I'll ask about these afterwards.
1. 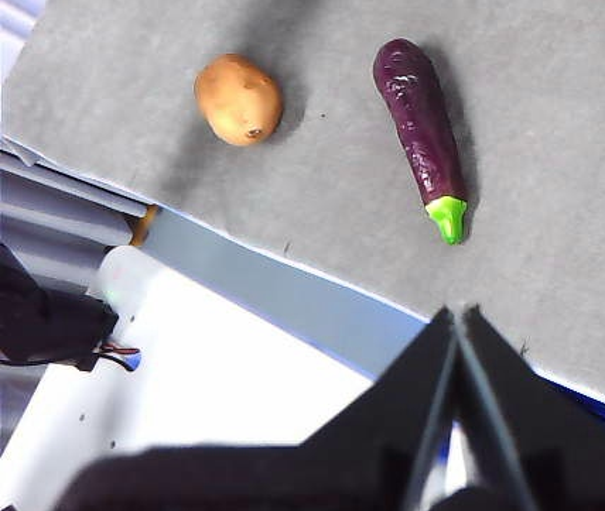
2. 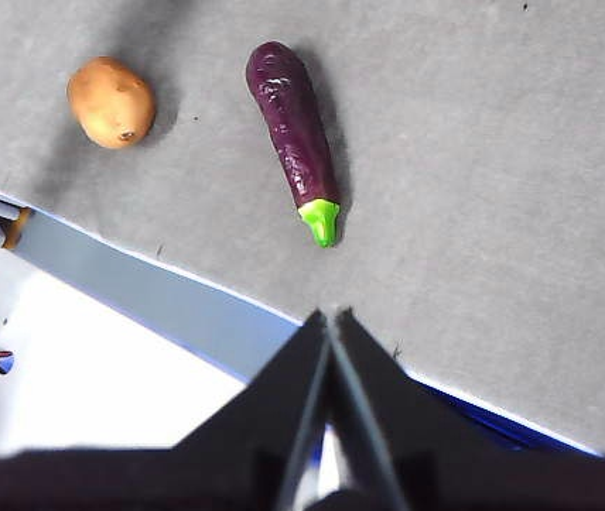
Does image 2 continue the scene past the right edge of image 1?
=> yes
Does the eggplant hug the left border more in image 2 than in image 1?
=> yes
